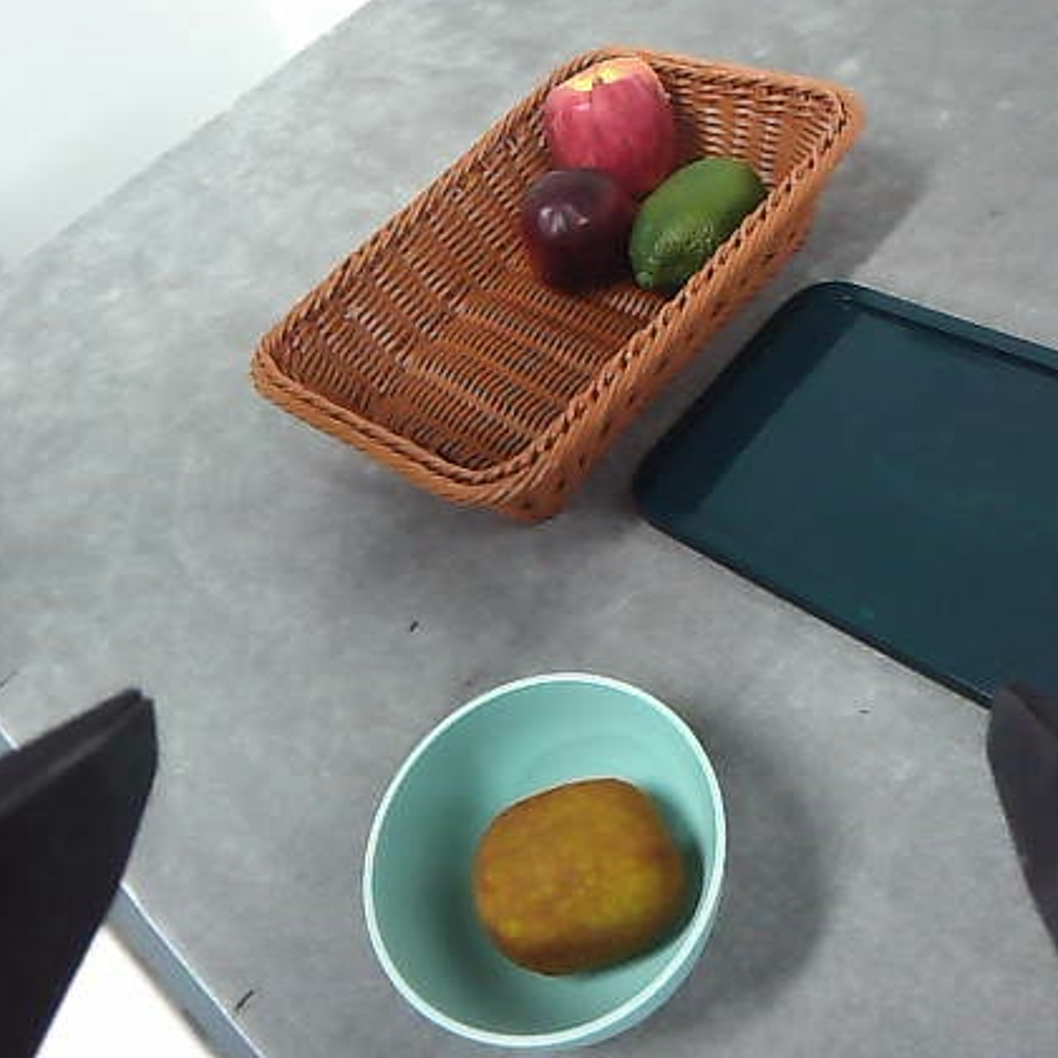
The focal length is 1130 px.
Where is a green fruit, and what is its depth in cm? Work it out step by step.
Position in the image: (691, 217)
Edges: (634, 276), (740, 161)
Size in pixels = sqrt((740 - 634)^2 + (276 - 161)^2) = 156 px
Actual size ≈ 7.6 cm
Depth = focal length * actual size / size in pixels = 1130 * 7.6 / 156 = 55.1 cm
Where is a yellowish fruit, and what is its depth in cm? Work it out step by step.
Position in the image: (575, 875)
Edges: (483, 926), (670, 832)
Size in pixels = sqrt((670 - 483)^2 + (926 - 832)^2) = 209 px
Actual size ≈ 6.8 cm
Depth = focal length * actual size / size in pixels = 1130 * 6.8 / 209 = 36.8 cm
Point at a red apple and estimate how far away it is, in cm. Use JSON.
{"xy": [613, 122], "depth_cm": 59.2}
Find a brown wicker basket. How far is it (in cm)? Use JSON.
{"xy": [452, 351], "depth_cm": 60.4}
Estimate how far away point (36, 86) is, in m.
1.384
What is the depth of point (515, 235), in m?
0.636
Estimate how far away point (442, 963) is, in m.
0.375
